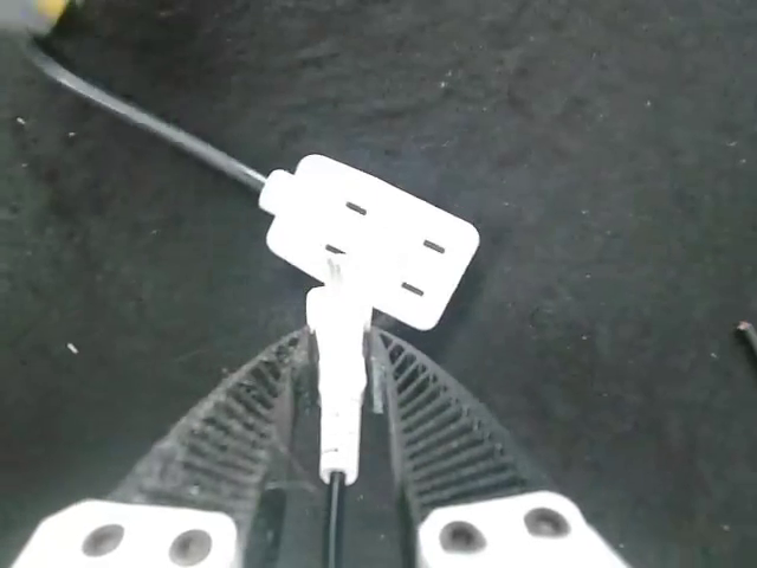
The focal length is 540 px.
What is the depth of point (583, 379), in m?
0.155
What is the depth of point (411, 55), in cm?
14.9
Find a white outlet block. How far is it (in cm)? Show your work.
Pixel: (414, 249)
Opposite edges: (265, 188), (458, 283)
Size in the image = √((458 - 265)² + (283 - 188)²) = 215 px
Real size ≈ 5.6 cm
Distance from the camera = focal length · real size / size in the image = 540 · 5.6 / 215 = 14.1 cm
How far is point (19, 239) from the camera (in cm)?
15.4
